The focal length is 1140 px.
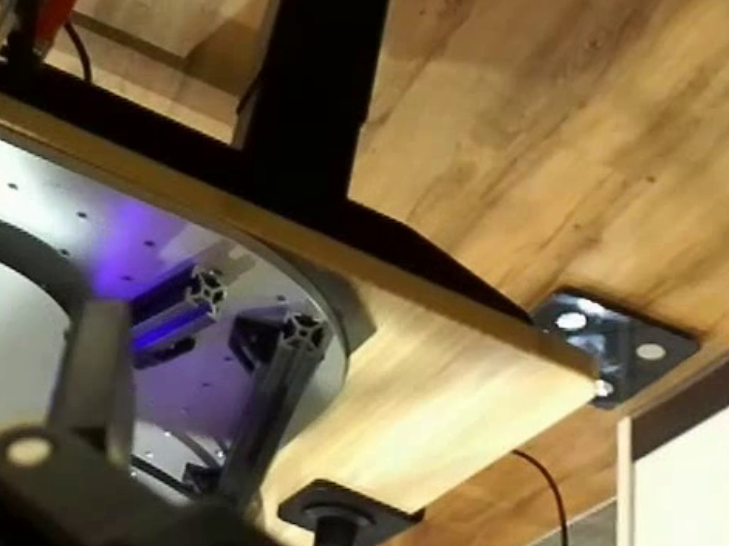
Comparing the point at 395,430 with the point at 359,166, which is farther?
the point at 359,166

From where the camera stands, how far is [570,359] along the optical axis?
0.68 metres

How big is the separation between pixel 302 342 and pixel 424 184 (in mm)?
1197

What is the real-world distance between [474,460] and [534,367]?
0.12 metres

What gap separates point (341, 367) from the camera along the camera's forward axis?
67.5 cm

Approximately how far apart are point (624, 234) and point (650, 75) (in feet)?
1.12

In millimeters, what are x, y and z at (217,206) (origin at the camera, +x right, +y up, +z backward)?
(-79, 36, -604)

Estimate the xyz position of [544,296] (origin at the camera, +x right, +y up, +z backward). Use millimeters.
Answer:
(306, -39, -2020)

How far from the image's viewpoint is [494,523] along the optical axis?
2.65m

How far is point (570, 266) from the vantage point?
6.374 ft

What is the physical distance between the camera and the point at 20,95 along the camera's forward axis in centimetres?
58.4

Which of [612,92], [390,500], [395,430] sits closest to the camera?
[395,430]

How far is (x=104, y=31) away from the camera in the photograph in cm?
163.7

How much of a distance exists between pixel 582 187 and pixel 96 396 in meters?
1.69

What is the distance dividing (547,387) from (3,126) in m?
0.34

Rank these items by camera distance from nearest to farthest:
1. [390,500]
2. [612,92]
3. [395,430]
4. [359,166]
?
1. [395,430]
2. [390,500]
3. [612,92]
4. [359,166]

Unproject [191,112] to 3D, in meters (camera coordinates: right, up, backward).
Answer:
(-0.272, 0.252, -1.750)

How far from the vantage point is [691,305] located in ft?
6.48

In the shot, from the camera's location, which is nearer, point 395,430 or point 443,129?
point 395,430

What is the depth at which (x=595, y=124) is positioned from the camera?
1664 millimetres

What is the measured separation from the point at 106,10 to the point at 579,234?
0.82 meters

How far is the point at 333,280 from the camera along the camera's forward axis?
24.79 inches
